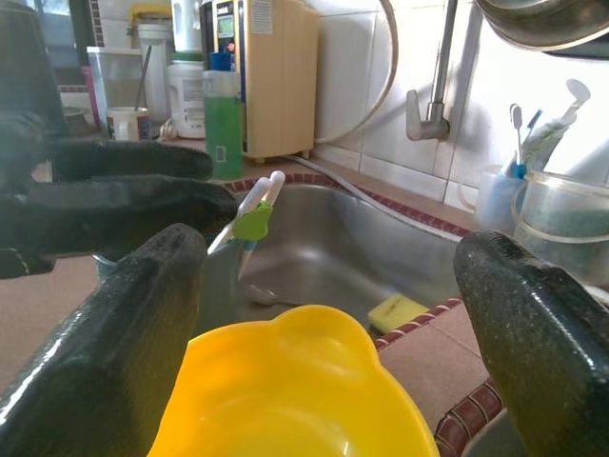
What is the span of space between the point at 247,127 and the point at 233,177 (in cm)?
10.0

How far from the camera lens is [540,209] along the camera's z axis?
1.238 feet

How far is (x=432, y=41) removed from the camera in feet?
1.848

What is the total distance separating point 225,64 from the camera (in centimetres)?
60.6

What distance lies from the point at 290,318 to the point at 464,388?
14.4 centimetres

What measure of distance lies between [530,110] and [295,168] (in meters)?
0.424

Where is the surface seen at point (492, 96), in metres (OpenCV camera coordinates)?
(0.254, -0.172, 0.512)

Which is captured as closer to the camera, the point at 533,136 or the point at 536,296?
the point at 536,296

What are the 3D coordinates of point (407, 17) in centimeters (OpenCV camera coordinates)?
(16.0, -31.9, 58.7)

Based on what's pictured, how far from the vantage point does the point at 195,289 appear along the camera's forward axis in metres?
0.091

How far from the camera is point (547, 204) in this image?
371mm

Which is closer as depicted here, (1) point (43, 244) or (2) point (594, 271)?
(1) point (43, 244)

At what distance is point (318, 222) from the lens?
698mm

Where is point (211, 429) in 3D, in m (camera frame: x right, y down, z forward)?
(-0.041, 0.090, 0.166)

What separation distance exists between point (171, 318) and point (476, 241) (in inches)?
2.84

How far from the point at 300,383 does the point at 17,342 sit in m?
0.228

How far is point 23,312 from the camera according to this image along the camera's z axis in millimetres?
310

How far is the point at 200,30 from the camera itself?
0.790 meters

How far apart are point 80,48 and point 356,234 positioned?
3.077ft

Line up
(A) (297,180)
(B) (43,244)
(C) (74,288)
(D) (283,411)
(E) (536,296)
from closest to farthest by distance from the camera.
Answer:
1. (E) (536,296)
2. (B) (43,244)
3. (D) (283,411)
4. (C) (74,288)
5. (A) (297,180)

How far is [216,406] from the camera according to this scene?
171 millimetres

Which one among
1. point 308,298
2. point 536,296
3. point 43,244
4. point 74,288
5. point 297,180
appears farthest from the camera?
point 297,180

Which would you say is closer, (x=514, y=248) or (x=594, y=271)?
(x=514, y=248)
